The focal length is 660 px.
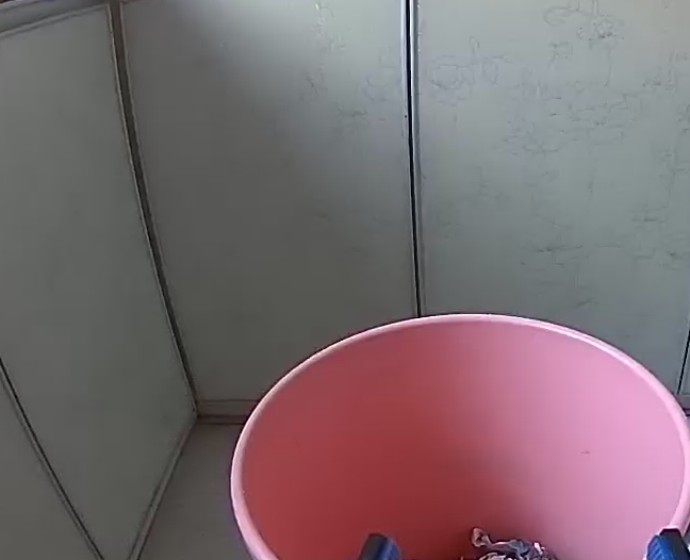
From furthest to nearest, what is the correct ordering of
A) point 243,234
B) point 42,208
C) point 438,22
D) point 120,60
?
point 243,234 → point 120,60 → point 438,22 → point 42,208

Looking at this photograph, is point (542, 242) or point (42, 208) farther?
point (542, 242)

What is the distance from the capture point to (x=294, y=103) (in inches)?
31.58

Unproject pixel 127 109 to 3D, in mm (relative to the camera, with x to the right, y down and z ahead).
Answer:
(-300, -231, 830)

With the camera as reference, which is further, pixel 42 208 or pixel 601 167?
pixel 601 167

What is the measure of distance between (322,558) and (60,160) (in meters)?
0.55

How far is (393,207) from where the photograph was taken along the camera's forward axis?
2.770 feet

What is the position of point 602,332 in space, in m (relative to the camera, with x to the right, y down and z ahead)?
(0.364, 0.071, 0.881)

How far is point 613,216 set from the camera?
79.8 cm

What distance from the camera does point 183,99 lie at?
819 millimetres

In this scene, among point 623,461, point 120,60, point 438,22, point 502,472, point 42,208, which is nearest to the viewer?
point 623,461

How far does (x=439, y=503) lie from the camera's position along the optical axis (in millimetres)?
434

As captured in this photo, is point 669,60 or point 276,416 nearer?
point 276,416

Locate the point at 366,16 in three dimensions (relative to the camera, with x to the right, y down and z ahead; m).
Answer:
(0.010, -0.311, 0.737)

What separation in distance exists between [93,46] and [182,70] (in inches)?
4.91

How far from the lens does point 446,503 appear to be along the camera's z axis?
1.425ft

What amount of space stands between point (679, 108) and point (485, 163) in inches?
9.99

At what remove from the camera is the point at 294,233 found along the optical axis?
2.903 ft

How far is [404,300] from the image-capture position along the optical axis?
0.91m

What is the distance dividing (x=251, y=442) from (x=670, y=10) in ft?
2.21

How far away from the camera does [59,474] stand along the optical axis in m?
0.66

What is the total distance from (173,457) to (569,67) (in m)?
0.77

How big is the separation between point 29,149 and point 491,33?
0.53m
